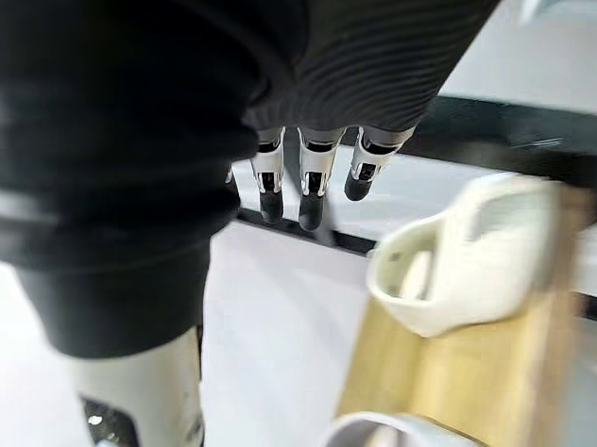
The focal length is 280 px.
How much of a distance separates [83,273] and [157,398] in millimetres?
31

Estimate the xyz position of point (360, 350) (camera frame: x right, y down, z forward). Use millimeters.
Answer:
(78, 162, 357)

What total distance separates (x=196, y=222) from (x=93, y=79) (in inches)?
0.96

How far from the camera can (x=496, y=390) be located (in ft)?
0.493

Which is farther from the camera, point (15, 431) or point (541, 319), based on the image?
point (15, 431)

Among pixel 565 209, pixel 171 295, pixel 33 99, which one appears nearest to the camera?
pixel 33 99

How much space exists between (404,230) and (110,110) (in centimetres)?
27.4

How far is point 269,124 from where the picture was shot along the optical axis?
2.99 inches

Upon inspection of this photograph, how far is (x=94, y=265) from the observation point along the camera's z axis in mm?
41

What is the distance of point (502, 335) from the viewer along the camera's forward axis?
151 millimetres

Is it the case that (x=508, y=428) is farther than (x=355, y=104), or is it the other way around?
(x=508, y=428)

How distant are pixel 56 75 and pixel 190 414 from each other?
69 mm

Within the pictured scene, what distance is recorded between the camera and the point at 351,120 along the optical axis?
0.261 ft

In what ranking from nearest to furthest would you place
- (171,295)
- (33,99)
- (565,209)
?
1. (33,99)
2. (171,295)
3. (565,209)

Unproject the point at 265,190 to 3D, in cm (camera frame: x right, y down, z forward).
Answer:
(-1.7, -1.8, 15.1)

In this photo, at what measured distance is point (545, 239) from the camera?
0.141m

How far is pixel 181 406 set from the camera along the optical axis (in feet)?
0.199

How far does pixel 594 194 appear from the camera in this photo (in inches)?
6.30

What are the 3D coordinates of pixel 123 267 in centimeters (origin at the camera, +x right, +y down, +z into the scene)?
(-2.8, 0.7, 4.4)

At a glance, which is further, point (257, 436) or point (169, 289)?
point (257, 436)

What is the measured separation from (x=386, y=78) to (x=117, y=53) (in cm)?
5.2

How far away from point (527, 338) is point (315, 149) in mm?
144

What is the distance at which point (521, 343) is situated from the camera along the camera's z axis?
14.4cm
